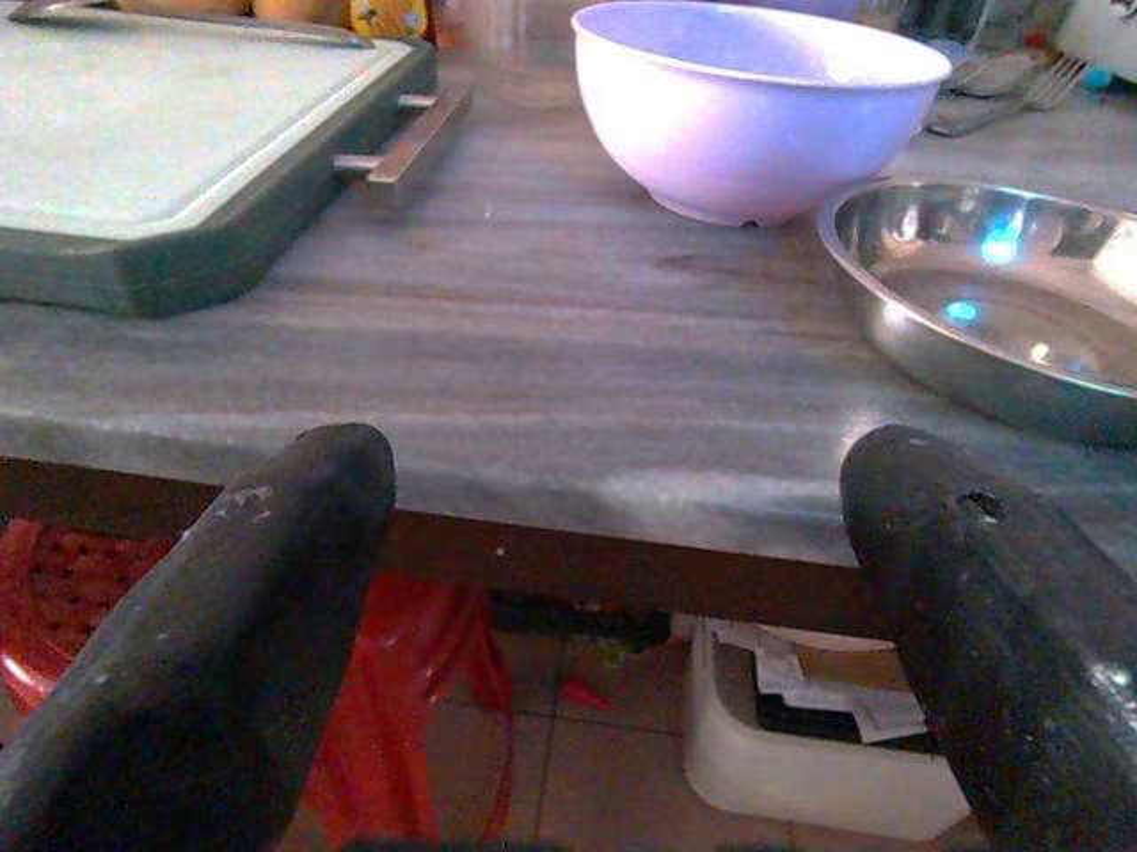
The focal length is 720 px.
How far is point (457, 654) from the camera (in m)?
0.506
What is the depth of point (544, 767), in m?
0.825
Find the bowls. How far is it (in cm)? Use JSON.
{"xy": [766, 105], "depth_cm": 22.5}
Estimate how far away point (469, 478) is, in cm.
17.2
